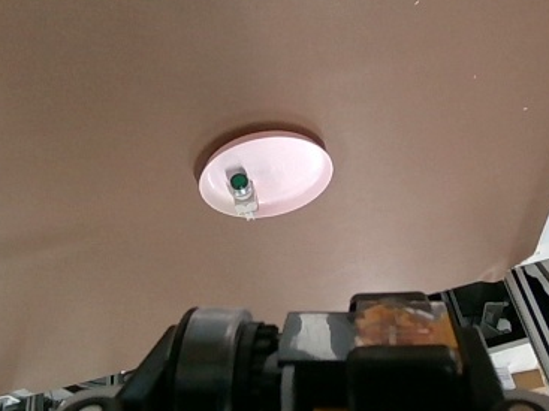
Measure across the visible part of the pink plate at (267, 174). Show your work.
Real span ≈ 17.9 cm
Edge pixels: (201, 174), (331, 174)
Span in the image = 331 - 201 = 130 px
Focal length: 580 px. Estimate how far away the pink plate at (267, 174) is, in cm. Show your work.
Distance = focal length × real span / span in the image = 580 × 17.9 / 130 = 79.9 cm
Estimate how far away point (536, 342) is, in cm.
119.0
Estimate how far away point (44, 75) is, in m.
0.591
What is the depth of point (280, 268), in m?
1.039
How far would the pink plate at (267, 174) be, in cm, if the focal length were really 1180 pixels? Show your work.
Distance = focal length × real span / span in the image = 1180 × 17.9 / 130 = 162.5 cm
